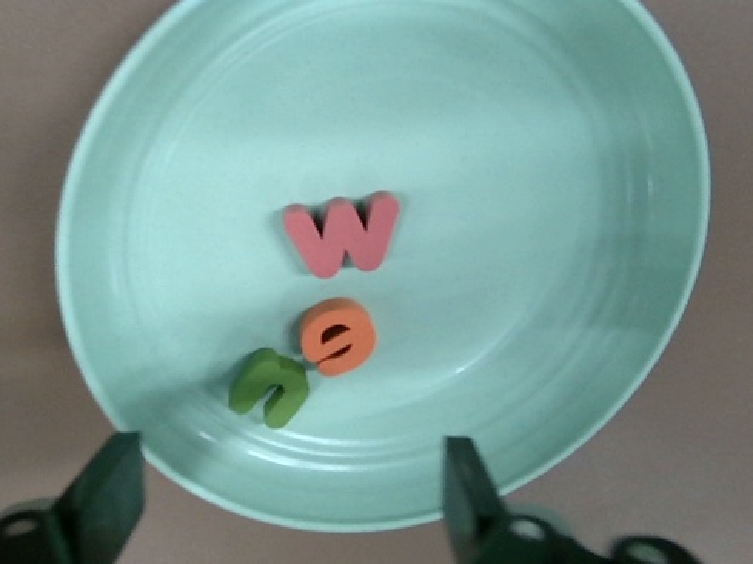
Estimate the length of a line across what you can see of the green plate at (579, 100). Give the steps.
Physical size ~ 19.2 cm
Edges: (68, 336), (697, 104)
Size in pixels = sqrt((697 - 68)**2 + (336 - 104)**2) = 670 px
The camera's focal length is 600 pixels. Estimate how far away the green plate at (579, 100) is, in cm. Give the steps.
Depth = focal length * physical size / size in pixels = 600 * 19.2 / 670 = 17.2 cm
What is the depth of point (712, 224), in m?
0.223
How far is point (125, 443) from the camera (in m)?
0.144
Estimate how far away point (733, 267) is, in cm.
23.2
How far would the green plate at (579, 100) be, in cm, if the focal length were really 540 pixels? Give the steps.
Depth = focal length * physical size / size in pixels = 540 * 19.2 / 670 = 15.5 cm
